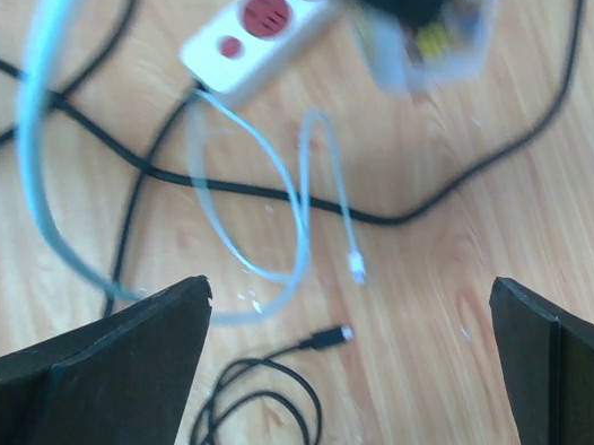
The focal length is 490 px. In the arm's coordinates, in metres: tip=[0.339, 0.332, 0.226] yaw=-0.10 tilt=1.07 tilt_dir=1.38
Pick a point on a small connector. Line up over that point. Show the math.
Small connector: pixel (334, 336)
Going straight down, the gripper lands at: (315, 309)
Offset right in the picture ~ 0.014 m
Offset up in the picture ~ -0.019 m
Picture right, in the arm's axes = (cos(yaw), sin(yaw)) = (cos(-0.10), sin(-0.10)) = (0.995, -0.100)
Picture up, in the arm's axes = (-sin(yaw), cos(yaw)) = (0.100, 0.995)
Move = offset right * picture right + offset up * picture up = 0.014 * (0.995, -0.100) + (-0.019) * (0.100, 0.995) = (0.012, -0.020) m
New position = tip + move = (0.339, 0.332) + (0.012, -0.020) = (0.351, 0.312) m
Distance to move = sqrt(0.012**2 + (-0.020)**2) = 0.023 m
Lined up before moving (within 0.02 m)? 0.023 >= 0.02, so no
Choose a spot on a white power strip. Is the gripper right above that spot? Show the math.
White power strip: pixel (281, 12)
Going straight down, the gripper lands at: (315, 309)
Offset right in the picture ~ -0.030 m
Offset up in the picture ~ 0.208 m
Picture right, in the arm's axes = (cos(yaw), sin(yaw)) = (cos(-0.10), sin(-0.10)) = (0.995, -0.100)
Picture up, in the arm's axes = (-sin(yaw), cos(yaw)) = (0.100, 0.995)
Move = offset right * picture right + offset up * picture up = -0.030 * (0.995, -0.100) + 0.208 * (0.100, 0.995) = (-0.009, 0.210) m
New position = tip + move = (0.339, 0.332) + (-0.009, 0.210) = (0.330, 0.542) m
Distance to move = sqrt((-0.009)**2 + 0.210**2) = 0.210 m
Lined up (within 0.02 m)? 0.210 >= 0.02, so no
